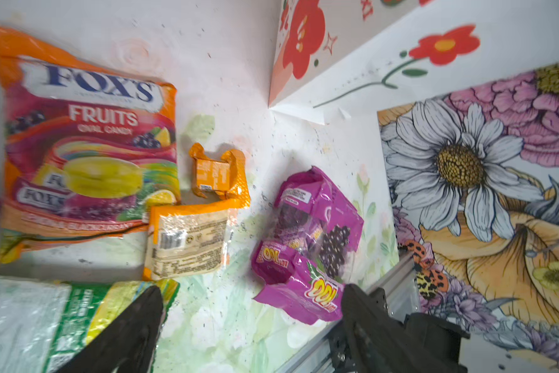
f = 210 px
Prompt: In pixel coordinates where y counts downward from the top row, which of the green packet at 28,322 or the purple grape packet at 308,244 has the larger y value?
Response: the green packet

Prompt: If the green packet at 28,322 had been mistakenly moved to exactly where the purple grape packet at 308,244 is, which way would it need to go back in the image, right or left?
Response: left

Prompt: To slide the purple grape packet at 308,244 horizontally in the image until it touches the green packet at 28,322, which way does the purple grape packet at 308,244 move, left or right?
Response: left

Prompt: A gripper starting at the camera moves straight at a fixed speed. Which of the green packet at 28,322 or the purple grape packet at 308,244 takes more time to reach?
Response: the purple grape packet

